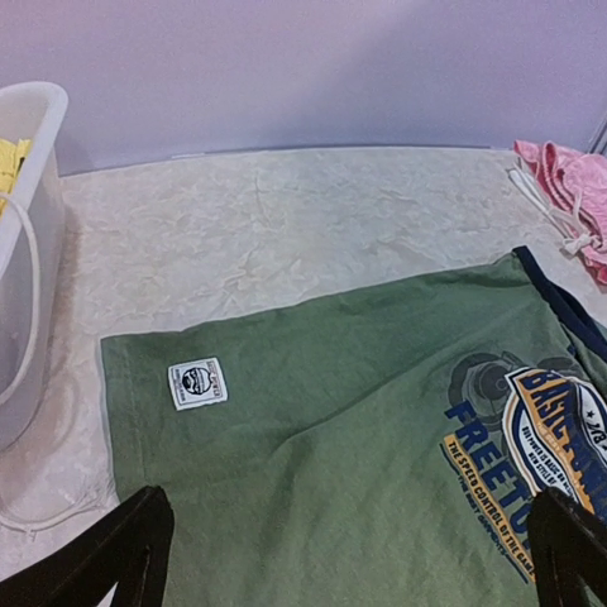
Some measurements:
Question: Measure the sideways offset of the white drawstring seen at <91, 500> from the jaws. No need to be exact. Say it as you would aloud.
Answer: Left by one hundred seventy-six millimetres.

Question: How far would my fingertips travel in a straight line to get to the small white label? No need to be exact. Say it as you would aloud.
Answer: Two hundred fifty-one millimetres.

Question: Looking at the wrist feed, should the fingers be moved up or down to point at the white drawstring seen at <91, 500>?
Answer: Down.

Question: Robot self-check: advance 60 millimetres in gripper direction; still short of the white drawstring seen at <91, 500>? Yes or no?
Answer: Yes.

